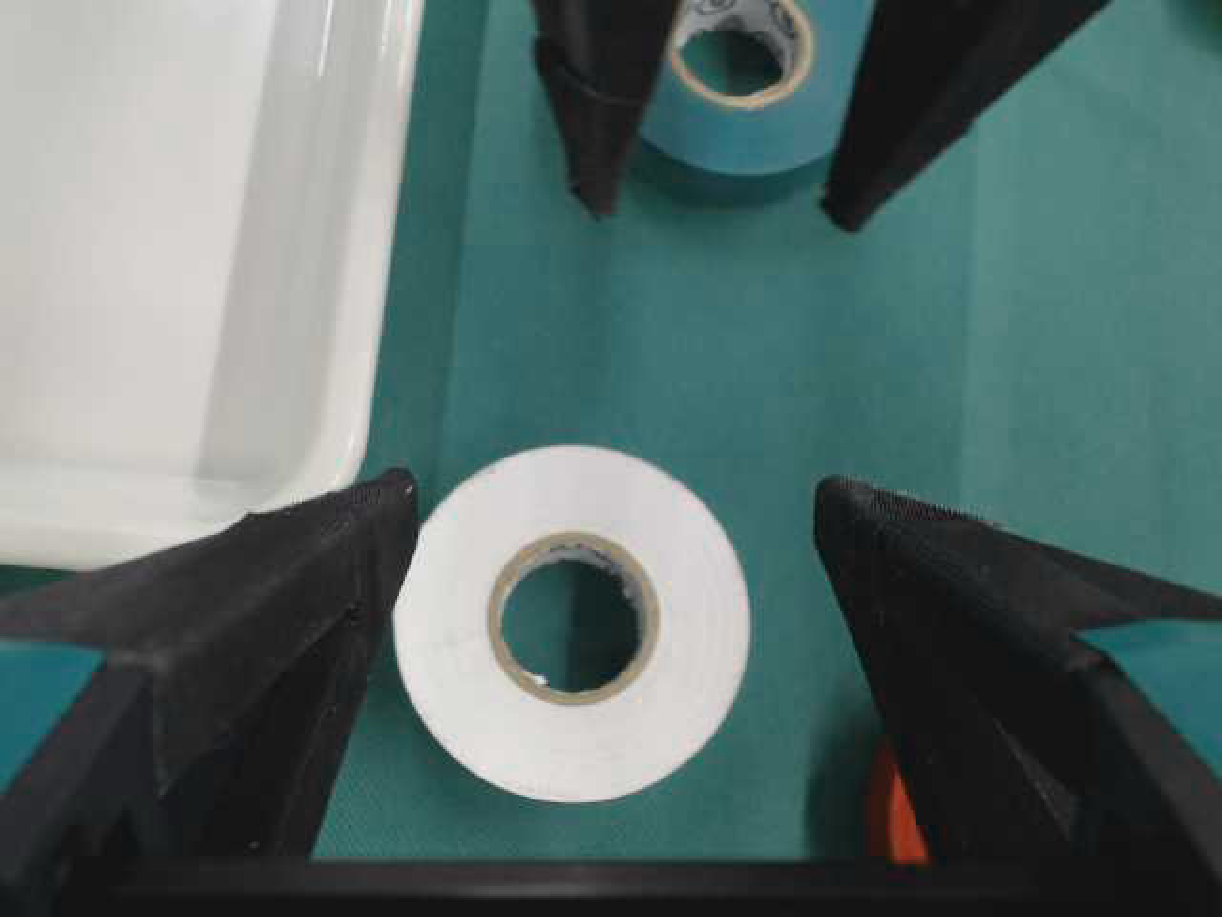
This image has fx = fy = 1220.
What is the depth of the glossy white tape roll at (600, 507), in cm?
25.8
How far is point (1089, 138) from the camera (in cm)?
32.2
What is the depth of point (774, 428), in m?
0.293
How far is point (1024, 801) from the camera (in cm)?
10.8
